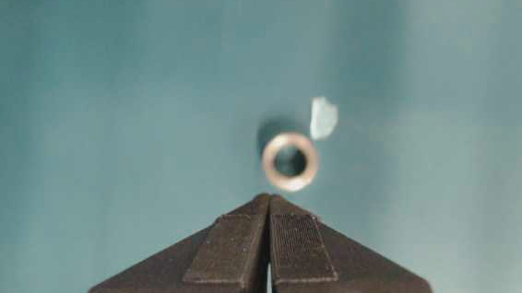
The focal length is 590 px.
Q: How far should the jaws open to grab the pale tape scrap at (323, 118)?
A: 0.013 m
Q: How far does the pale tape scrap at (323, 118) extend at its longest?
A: 0.018 m
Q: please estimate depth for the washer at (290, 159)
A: 0.264 m
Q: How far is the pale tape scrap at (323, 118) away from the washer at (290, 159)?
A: 0.023 m
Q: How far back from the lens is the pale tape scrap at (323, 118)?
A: 0.262 m
